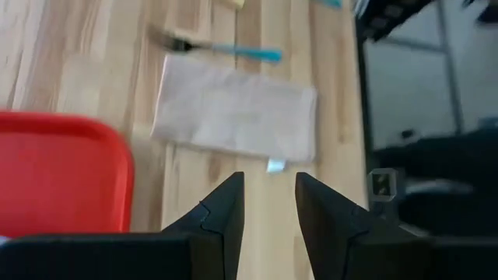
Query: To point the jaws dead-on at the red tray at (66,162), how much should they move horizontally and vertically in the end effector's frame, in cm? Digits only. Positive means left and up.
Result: [23.0, -6.9]
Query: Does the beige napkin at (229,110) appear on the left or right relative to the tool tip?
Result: left
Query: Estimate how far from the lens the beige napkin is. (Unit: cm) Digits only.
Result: 37.2
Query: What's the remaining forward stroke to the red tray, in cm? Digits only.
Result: 17.4
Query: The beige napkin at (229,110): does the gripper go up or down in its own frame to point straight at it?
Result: down
